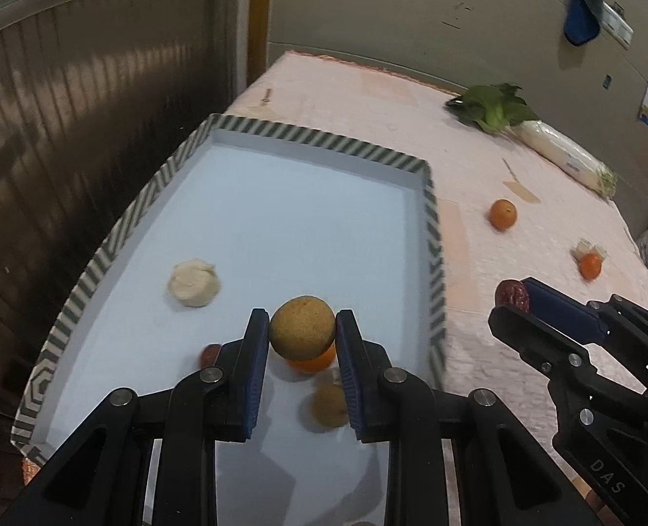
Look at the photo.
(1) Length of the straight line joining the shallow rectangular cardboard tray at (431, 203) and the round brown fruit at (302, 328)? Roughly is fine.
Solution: ~182 mm
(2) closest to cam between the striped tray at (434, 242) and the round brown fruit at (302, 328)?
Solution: The round brown fruit
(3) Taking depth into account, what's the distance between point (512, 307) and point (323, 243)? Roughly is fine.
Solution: ~152 mm
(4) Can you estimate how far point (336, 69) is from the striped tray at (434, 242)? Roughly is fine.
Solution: ~471 mm
